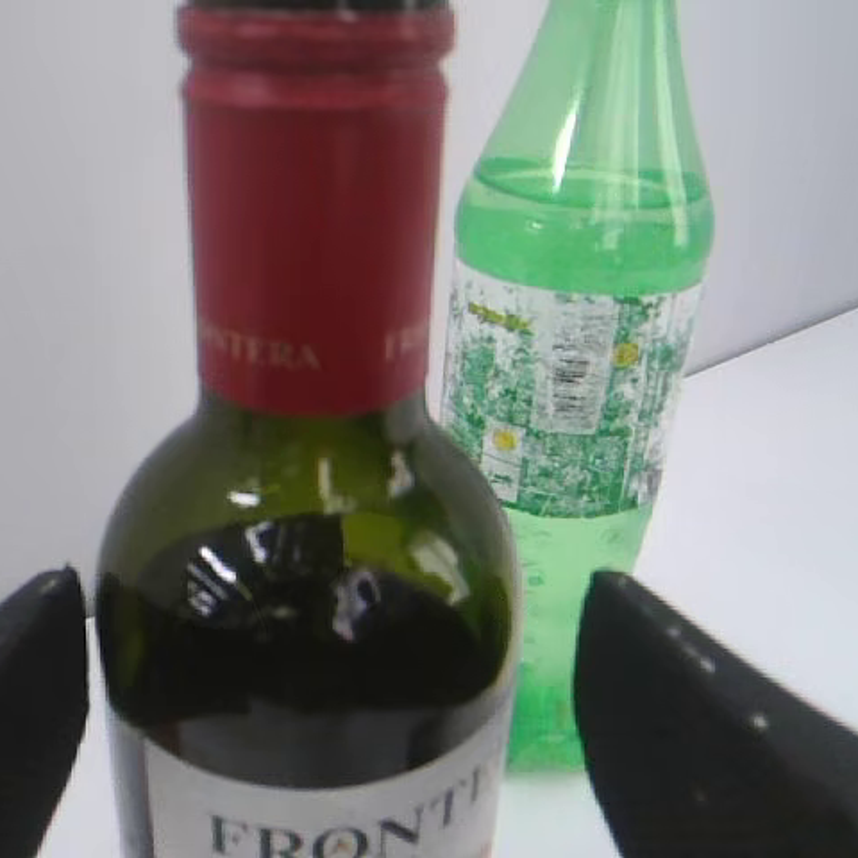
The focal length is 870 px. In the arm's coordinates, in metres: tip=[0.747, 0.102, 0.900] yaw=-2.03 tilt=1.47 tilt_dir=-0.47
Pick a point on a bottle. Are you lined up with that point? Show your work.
Bottle: at (585, 215)
Spot straight below the gripper: (330, 641)
Gap right in the image ≈ 0.052 m
Gap up in the image ≈ 0.099 m
Image right, in the arm's axes = (cos(yaw), sin(yaw)) = (cos(-2.03), sin(-2.03)) = (-0.443, -0.896)
Image up, in the arm's axes = (-sin(yaw), cos(yaw)) = (0.896, -0.443)
Move = gap right × image right + gap up × image up = 0.052 × (-0.443, -0.896) + 0.099 × (0.896, -0.443) = (0.066, -0.090) m
New position = tip + move = (0.747, 0.102) + (0.066, -0.090) = (0.813, 0.012) m
Distance to move = √(0.066² + (-0.090)²) = 0.112 m
Lined up (within 0.02 m)? 0.112 ≥ 0.02, so no
